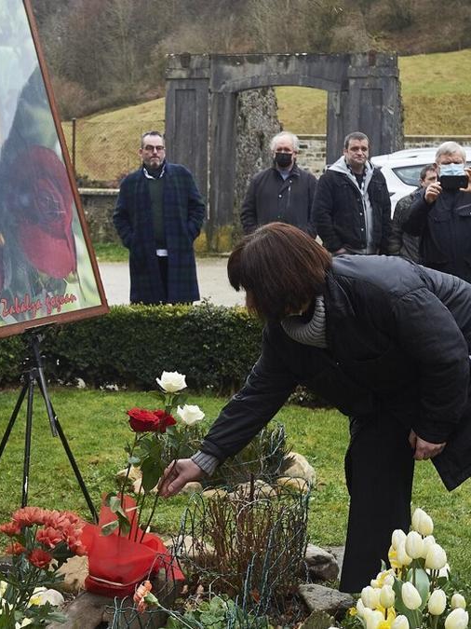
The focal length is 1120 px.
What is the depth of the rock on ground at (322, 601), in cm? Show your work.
Edges: (297, 594), (354, 603)
Physical span ≈ 19.7 cm
Span in pixels = √((354 - 297)² + (603 - 594)²) = 58 px
Distance from the camera = focal length × physical span / span in pixels = 1120 × 19.7 / 58 = 380.4 cm
